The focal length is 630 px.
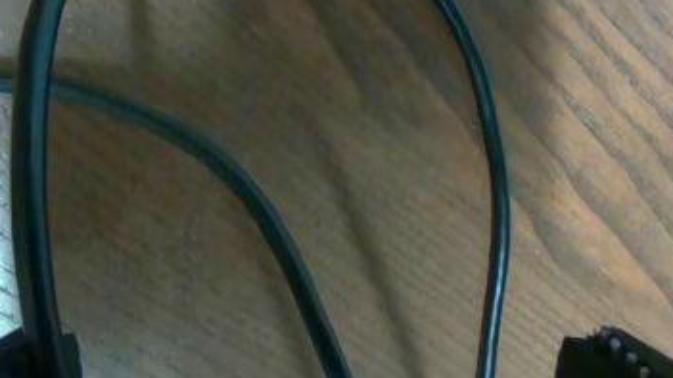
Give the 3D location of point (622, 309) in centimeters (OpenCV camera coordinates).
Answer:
(9.0, 3.8, 20.2)

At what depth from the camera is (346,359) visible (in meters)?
0.17

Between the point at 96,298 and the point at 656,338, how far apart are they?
0.17 meters

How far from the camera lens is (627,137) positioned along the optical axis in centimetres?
19.4

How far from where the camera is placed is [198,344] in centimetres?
15.3

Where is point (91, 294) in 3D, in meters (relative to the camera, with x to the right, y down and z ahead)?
(-0.056, 0.024, 0.143)

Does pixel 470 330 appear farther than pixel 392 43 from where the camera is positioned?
Yes

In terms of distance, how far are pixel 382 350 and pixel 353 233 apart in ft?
0.11

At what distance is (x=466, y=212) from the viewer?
176 mm

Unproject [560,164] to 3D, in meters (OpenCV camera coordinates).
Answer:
(0.066, -0.008, 0.186)

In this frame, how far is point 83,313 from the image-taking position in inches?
5.61

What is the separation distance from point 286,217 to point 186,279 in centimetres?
2.8

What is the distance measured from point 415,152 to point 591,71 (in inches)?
2.50

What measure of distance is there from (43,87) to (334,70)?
0.07 meters

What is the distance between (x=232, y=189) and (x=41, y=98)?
47 millimetres

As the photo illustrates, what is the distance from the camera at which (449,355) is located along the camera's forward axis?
18.1cm

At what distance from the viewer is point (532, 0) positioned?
17.5 cm

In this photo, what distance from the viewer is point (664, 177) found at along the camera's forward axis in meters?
0.20

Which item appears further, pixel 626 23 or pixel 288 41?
pixel 626 23

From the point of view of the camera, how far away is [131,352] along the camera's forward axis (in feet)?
0.48

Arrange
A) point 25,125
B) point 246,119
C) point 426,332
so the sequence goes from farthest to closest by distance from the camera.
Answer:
point 426,332 > point 246,119 > point 25,125

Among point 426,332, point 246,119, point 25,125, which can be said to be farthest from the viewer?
point 426,332
